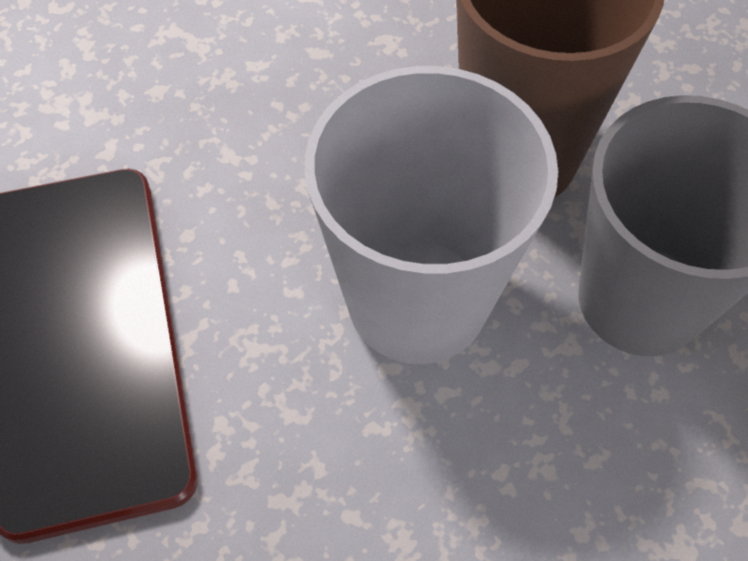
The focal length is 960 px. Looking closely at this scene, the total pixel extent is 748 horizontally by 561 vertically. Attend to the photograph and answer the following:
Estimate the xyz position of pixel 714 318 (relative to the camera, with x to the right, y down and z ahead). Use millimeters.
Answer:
(117, 13, 330)

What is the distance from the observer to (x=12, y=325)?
356 millimetres

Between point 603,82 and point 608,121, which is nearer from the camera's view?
point 603,82

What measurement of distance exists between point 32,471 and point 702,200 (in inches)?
10.03

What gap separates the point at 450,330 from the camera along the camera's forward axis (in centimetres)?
32.6

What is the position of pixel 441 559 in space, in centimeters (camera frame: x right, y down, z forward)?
(2.3, 9.4, 32.4)

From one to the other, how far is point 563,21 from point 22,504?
262 mm

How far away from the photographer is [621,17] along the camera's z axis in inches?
13.58

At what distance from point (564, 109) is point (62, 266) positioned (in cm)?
19.5

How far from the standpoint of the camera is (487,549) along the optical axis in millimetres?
326

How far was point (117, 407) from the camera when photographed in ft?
1.120

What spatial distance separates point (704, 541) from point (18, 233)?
0.908ft

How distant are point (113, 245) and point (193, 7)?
13.4 centimetres

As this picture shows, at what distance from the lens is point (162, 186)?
1.301 feet

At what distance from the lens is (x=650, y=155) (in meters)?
0.337

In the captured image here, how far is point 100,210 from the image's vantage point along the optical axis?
15.00 inches

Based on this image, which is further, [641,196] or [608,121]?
[608,121]

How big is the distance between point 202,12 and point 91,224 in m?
0.125

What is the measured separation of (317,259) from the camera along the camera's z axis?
380mm

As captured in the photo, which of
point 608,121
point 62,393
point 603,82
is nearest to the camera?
point 603,82

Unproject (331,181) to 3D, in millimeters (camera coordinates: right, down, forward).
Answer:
(-14, -32, 317)

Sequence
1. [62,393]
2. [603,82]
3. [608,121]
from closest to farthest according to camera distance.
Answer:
[603,82] → [62,393] → [608,121]
